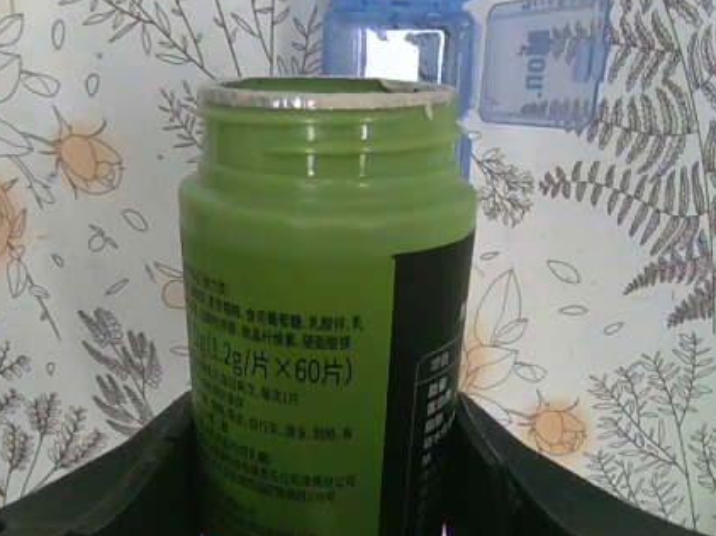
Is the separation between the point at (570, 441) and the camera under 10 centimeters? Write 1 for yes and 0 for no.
0

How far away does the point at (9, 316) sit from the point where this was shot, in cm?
Roughly 20.3 centimeters.

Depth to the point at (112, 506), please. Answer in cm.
That's 8.0 centimeters.

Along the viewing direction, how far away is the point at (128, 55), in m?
It's 0.188 meters away.

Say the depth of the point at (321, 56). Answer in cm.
18.2 centimeters, roughly.

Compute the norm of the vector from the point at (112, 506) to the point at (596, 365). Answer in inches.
About 6.9 inches, straight-line.

